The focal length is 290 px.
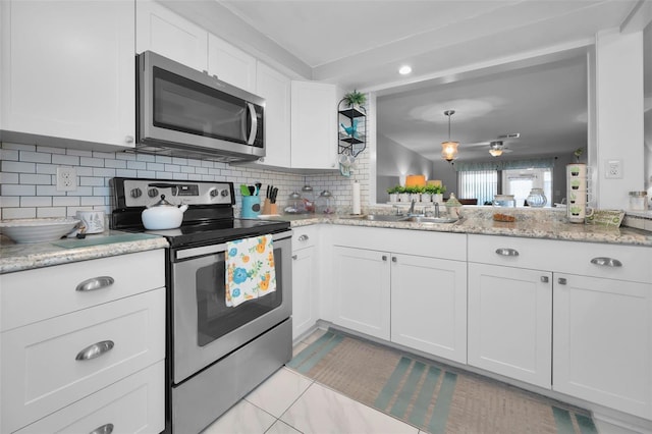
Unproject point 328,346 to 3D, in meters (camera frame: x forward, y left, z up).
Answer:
(2.15, -0.02, -0.95)

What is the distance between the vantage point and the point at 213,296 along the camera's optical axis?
1.42 m

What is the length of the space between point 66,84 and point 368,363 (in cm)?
218

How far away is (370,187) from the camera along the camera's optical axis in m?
2.87

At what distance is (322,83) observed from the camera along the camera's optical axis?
265 cm

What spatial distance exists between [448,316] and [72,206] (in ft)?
7.18

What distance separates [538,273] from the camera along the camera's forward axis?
155cm

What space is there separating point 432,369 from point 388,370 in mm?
280

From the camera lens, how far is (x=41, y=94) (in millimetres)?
1201

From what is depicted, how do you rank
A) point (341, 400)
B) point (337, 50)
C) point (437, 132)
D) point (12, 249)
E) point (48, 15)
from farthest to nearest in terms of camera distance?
point (437, 132) → point (337, 50) → point (341, 400) → point (48, 15) → point (12, 249)

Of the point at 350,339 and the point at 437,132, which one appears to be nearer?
the point at 350,339

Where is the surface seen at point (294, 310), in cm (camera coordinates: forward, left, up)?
(208, 22, -66)

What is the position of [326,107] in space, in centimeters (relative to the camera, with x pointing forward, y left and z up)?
(266, 0, 99)

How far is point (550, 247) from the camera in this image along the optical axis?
152 cm

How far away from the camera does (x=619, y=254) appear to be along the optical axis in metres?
1.37

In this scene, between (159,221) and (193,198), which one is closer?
(159,221)

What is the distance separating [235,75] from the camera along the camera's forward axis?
2023mm

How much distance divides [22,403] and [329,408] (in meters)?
1.22

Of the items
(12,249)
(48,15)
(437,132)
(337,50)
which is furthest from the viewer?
(437,132)

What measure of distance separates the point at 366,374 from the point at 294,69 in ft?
7.98

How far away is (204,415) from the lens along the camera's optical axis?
1370 millimetres

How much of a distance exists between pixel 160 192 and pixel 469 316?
201 centimetres
